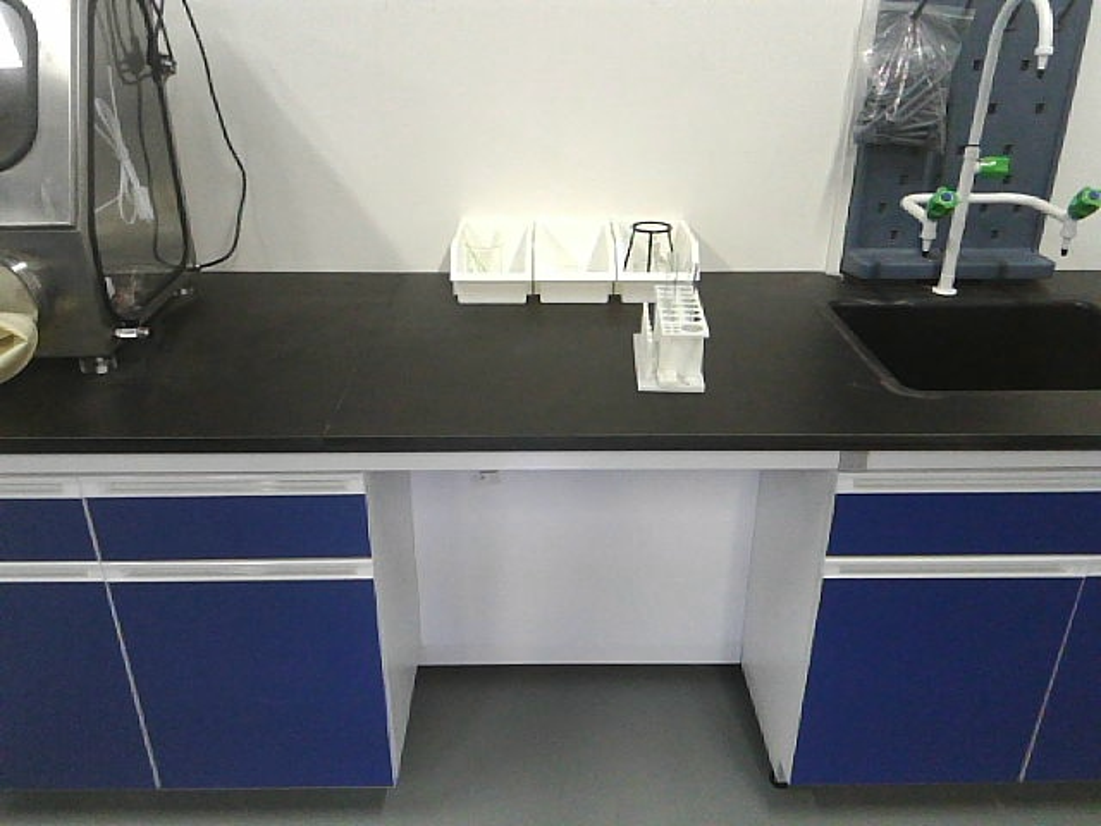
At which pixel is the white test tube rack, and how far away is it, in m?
(670, 348), 1.262 m
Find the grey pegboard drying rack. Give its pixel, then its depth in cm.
(1027, 109), 163.2 cm
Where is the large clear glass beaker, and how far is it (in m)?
(482, 257), 1.724 m
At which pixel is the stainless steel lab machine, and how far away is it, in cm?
(90, 109), 124.9 cm
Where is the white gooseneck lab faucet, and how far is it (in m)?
(924, 212), 1.447 m
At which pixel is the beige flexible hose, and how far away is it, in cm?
(19, 320), 122.6 cm
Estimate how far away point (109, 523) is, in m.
1.226
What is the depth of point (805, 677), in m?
1.358
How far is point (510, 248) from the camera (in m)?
1.754
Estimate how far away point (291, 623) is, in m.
1.311
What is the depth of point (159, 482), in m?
1.209
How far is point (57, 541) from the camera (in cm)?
123.9
